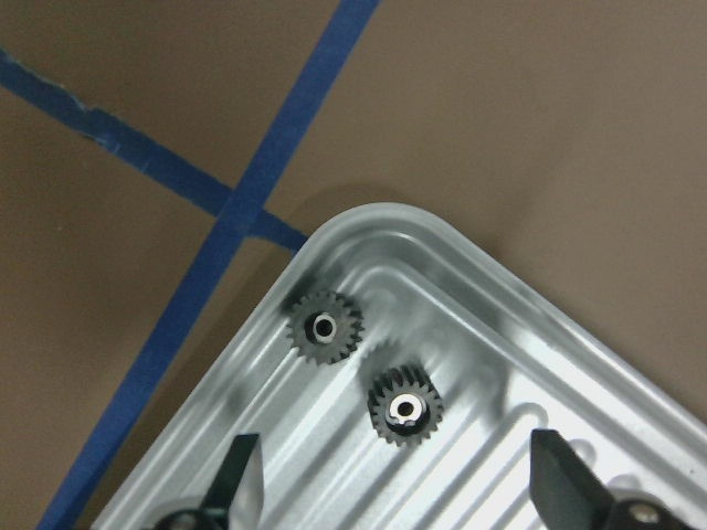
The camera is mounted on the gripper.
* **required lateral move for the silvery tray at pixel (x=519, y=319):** Right.
